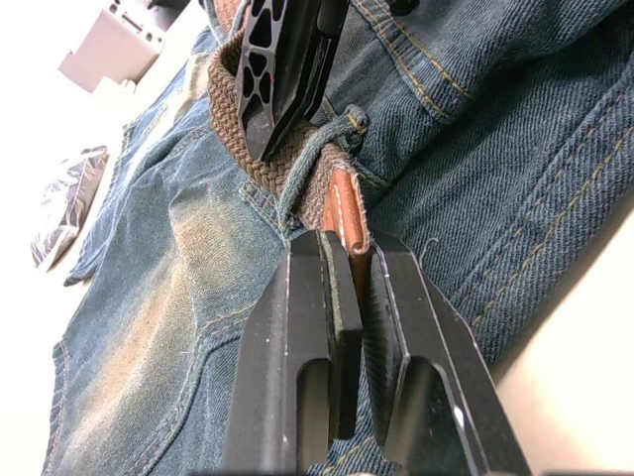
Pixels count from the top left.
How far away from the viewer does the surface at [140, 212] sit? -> The camera is 28 cm from the surface at [140, 212].
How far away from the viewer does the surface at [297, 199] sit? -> The camera is 14 cm from the surface at [297, 199].
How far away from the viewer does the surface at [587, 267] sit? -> The camera is 8 cm from the surface at [587, 267].
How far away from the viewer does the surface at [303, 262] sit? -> The camera is 7 cm from the surface at [303, 262].
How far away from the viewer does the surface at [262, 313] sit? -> The camera is 7 cm from the surface at [262, 313].
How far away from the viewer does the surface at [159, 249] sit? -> The camera is 25 cm from the surface at [159, 249].
